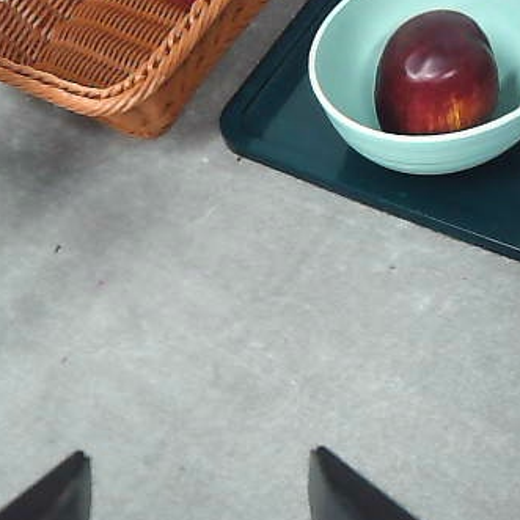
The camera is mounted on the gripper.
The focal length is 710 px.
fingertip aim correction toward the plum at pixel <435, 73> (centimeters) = right 11.0, up 5.2
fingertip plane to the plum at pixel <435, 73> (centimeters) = 24.0
